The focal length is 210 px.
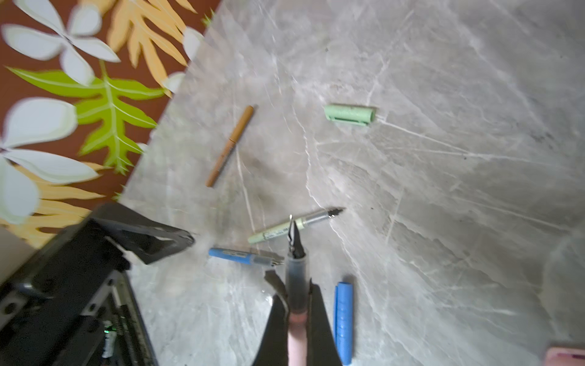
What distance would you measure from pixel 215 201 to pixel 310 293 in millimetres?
267

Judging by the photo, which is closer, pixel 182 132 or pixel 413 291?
pixel 413 291

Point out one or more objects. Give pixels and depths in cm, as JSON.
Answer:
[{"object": "grey-green pen", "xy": [272, 235], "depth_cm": 24.6}]

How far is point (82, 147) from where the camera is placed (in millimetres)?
468

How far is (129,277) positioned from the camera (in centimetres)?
39.2

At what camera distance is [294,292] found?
82 millimetres

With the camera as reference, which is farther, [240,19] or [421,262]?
[240,19]

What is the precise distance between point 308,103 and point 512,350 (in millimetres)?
272

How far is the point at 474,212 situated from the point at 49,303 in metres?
0.31

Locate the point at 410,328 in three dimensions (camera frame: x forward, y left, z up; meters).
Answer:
(0.161, -0.093, -0.108)

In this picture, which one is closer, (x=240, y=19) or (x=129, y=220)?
(x=129, y=220)

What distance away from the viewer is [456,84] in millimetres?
189

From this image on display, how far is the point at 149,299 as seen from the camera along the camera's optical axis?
1.127 feet

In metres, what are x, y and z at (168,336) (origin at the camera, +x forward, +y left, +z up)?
(0.298, 0.180, -0.209)

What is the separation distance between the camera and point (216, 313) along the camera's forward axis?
0.26 metres

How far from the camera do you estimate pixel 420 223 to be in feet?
0.57

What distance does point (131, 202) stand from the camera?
47.1cm

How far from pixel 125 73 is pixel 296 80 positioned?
1.451ft
